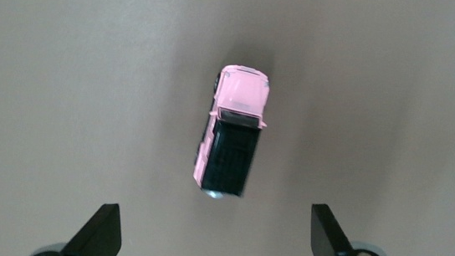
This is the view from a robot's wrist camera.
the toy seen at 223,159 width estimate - 50 millimeters.
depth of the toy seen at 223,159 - 301 millimeters.
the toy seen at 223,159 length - 131 millimeters.
